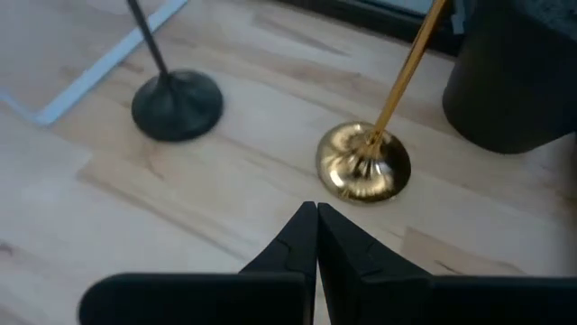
Question: For this photo, is the black holder seen at 177,103 or the black plant pot seen at 517,73 closer to the camera?
Answer: The black plant pot.

Question: For this photo, is the gold holder seen at 364,169 or the point at 238,92 closer to the camera?
Answer: The gold holder seen at 364,169.

Question: For this photo, is the point at 270,54 or the point at 429,254 closer to the camera?
Answer: The point at 429,254.

